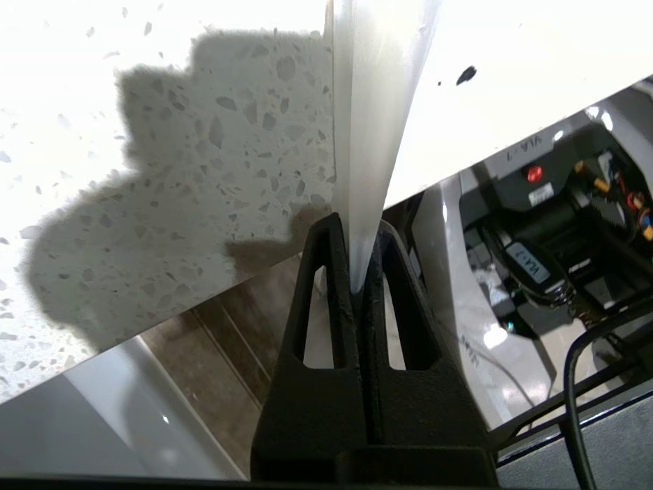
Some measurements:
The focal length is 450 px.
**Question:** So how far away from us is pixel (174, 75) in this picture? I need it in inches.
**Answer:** Its depth is about 5 in.

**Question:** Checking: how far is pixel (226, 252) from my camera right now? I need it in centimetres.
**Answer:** Its depth is about 14 cm.

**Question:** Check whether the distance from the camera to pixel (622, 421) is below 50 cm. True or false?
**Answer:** True

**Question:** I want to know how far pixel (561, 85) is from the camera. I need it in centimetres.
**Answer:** It's 13 cm away.

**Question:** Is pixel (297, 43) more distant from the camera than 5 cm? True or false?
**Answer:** True

